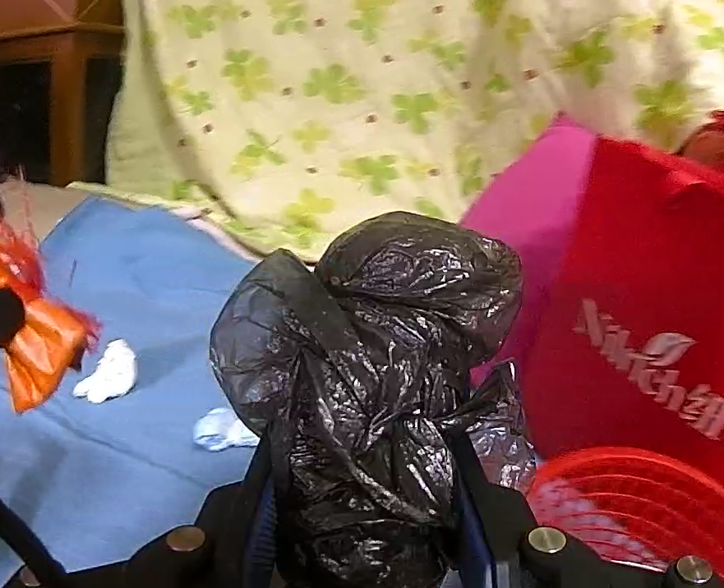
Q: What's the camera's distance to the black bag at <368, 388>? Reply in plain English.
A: The black bag at <368, 388> sits 109 mm from the camera.
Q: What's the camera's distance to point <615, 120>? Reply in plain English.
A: Point <615, 120> sits 678 mm from the camera.
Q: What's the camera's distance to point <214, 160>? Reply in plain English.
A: Point <214, 160> sits 998 mm from the camera.
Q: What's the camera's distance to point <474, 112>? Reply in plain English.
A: Point <474, 112> sits 990 mm from the camera.
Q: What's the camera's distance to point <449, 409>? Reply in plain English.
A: Point <449, 409> sits 116 mm from the camera.
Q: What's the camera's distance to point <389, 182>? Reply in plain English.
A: Point <389, 182> sits 1046 mm from the camera.
